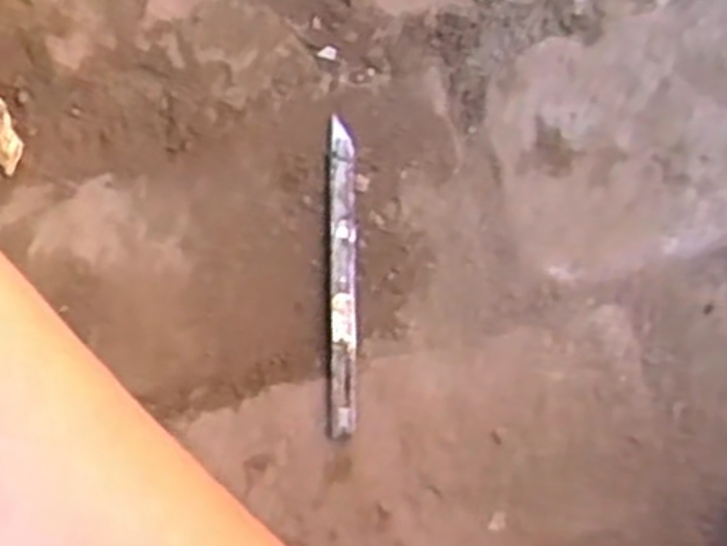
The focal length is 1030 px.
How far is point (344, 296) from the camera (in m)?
0.44
